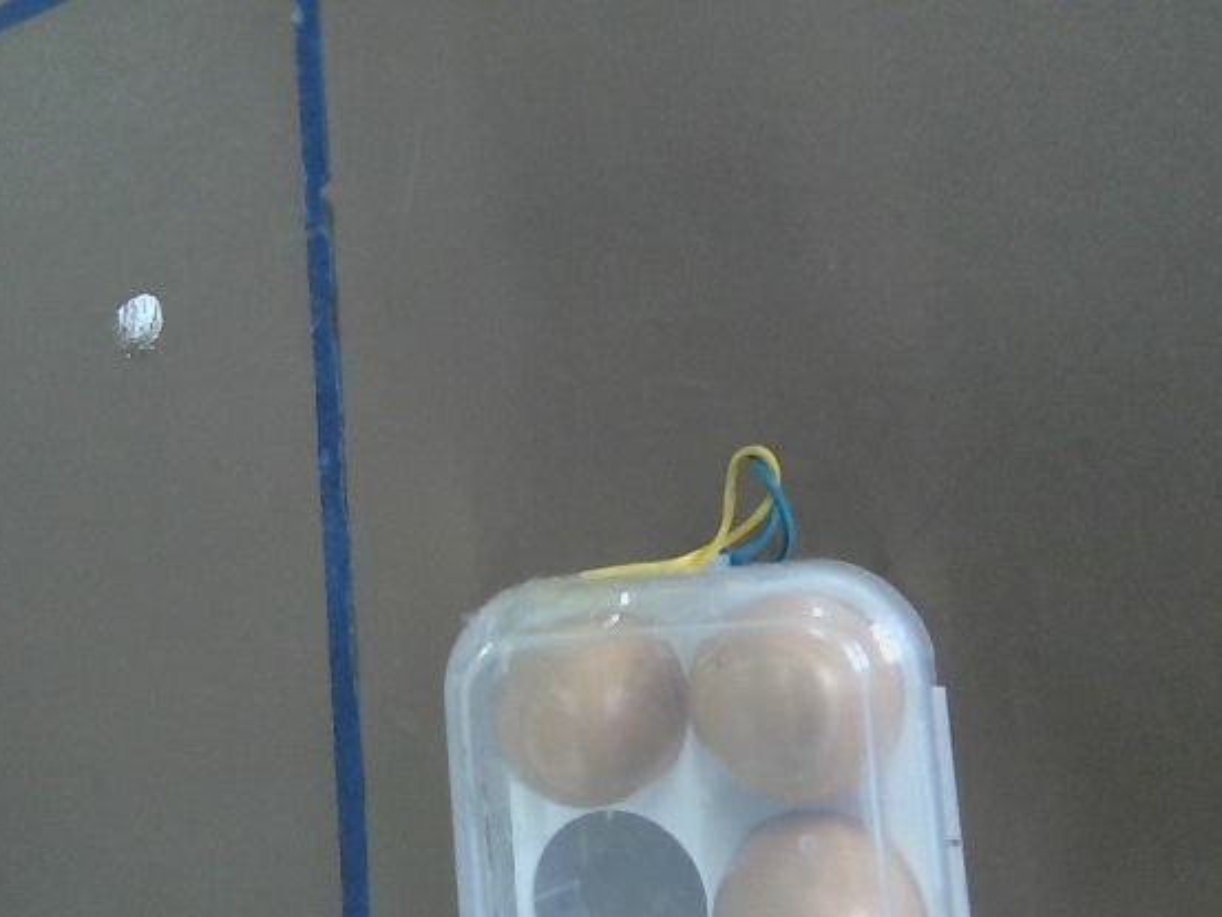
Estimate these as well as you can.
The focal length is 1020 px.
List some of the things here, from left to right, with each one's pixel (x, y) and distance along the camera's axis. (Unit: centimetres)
brown egg: [593, 714], 22.7 cm
yellow and blue wire: [770, 533], 25.8 cm
brown egg: [792, 699], 21.0 cm

